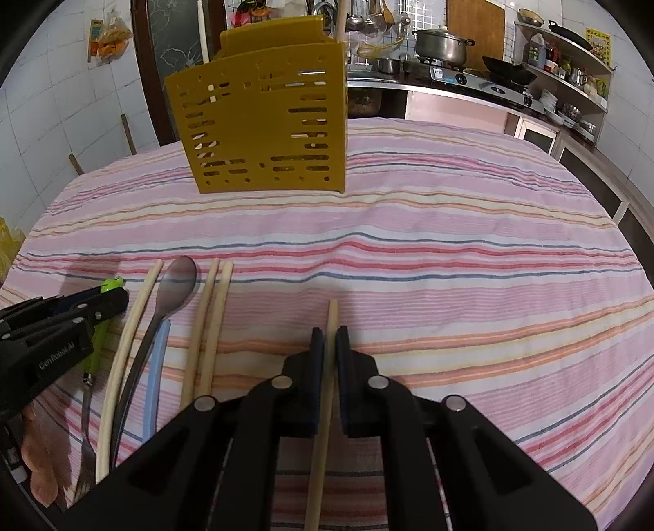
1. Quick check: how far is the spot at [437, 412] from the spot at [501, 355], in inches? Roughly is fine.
around 3 in
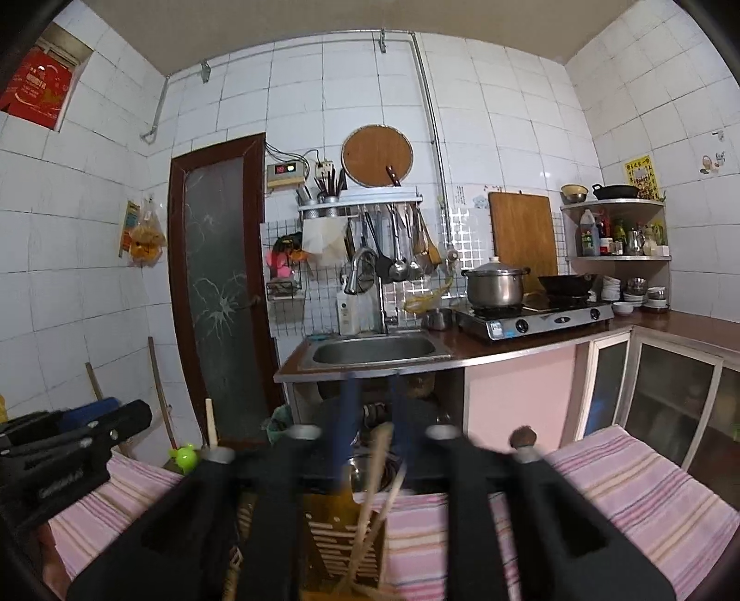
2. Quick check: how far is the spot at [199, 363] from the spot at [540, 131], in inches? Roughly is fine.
around 103 in
